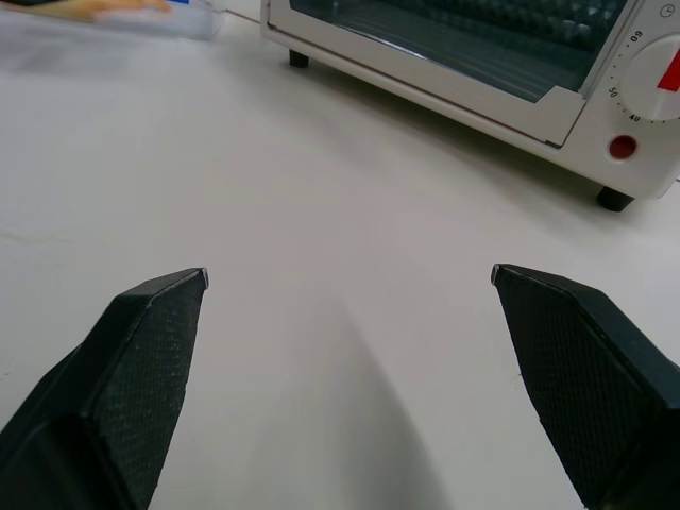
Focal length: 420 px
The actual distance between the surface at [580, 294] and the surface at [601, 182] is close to 21.0cm.
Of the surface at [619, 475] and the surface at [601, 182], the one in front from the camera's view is the surface at [619, 475].
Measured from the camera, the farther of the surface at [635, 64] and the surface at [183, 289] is the surface at [635, 64].
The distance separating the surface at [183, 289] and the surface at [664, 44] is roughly 25.2cm.
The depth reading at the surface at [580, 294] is 7.4cm.
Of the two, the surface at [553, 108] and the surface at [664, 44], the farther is the surface at [553, 108].
